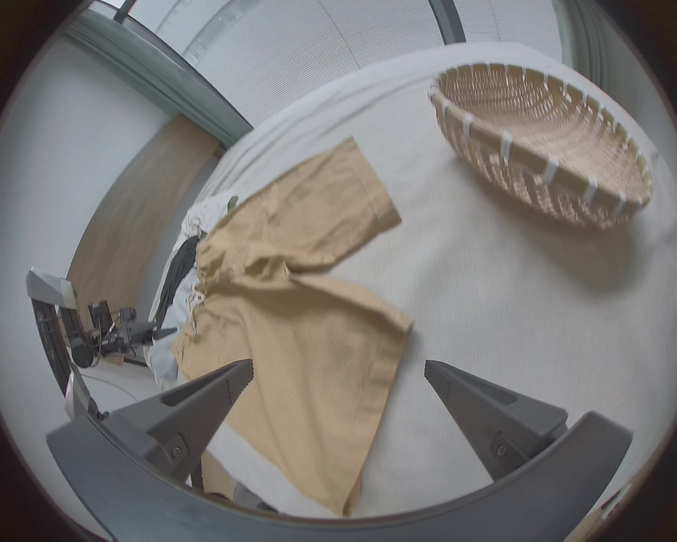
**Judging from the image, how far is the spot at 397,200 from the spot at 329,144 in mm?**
241 mm

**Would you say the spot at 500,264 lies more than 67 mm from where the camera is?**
yes

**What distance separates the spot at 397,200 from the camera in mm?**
202 mm

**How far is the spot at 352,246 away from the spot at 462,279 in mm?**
119 mm

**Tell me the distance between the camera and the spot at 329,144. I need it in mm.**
334 mm

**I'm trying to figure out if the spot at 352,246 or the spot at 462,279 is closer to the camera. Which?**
the spot at 462,279

